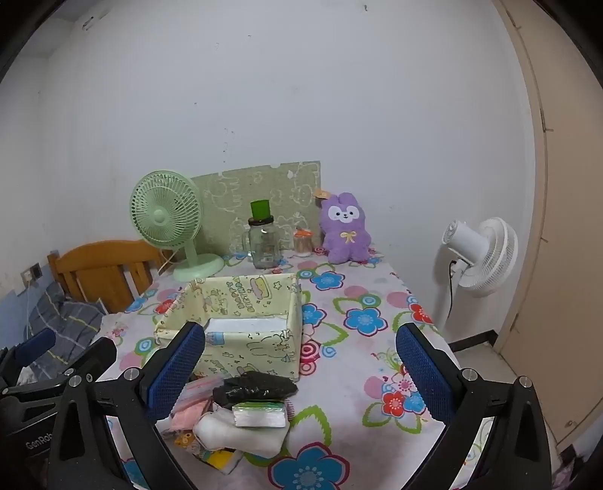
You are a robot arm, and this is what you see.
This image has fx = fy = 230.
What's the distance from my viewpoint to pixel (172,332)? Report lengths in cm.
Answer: 25.9 centimeters
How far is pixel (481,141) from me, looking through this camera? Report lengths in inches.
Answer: 24.1 inches
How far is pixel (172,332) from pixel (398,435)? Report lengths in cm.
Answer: 30.7 centimeters
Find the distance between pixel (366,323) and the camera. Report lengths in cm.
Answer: 39.5 centimeters
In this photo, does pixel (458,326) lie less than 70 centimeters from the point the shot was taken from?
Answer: No
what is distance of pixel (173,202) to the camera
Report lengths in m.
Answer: 0.491 meters
